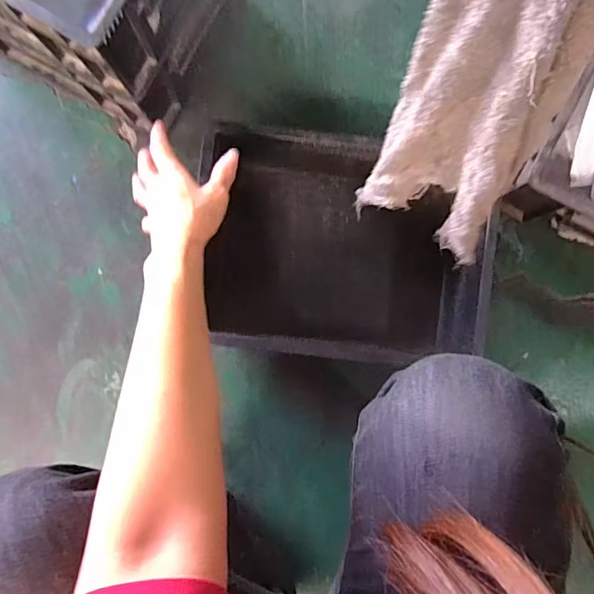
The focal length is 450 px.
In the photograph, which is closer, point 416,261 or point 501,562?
point 501,562

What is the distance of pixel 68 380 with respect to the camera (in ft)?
2.007

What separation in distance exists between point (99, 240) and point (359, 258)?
1.175 feet

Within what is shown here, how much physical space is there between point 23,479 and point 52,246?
0.414 m

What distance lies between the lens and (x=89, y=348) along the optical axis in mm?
616

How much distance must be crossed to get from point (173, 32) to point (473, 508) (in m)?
0.548

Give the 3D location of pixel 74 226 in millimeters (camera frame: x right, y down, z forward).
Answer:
(-306, -97, 621)

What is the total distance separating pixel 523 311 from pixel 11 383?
2.327ft

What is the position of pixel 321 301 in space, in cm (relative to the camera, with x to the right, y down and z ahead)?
(3.4, 0.7, 62.9)

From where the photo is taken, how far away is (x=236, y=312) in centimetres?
60.5

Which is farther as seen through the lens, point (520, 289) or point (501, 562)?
point (520, 289)

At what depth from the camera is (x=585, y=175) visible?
1.943ft

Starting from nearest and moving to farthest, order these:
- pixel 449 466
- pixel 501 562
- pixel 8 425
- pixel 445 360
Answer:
pixel 501 562 < pixel 449 466 < pixel 445 360 < pixel 8 425

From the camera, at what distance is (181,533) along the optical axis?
256mm

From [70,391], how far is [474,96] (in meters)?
0.588

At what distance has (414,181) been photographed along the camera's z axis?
1.276ft

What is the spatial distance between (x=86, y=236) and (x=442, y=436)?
54.2cm

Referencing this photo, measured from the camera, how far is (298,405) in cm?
63.4

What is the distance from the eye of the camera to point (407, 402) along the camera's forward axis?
284mm

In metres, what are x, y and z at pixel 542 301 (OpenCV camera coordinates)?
(0.340, 0.007, 0.626)

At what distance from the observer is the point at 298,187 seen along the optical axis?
608 mm

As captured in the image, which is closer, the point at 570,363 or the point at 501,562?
the point at 501,562

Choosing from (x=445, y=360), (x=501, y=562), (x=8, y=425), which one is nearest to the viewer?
(x=501, y=562)
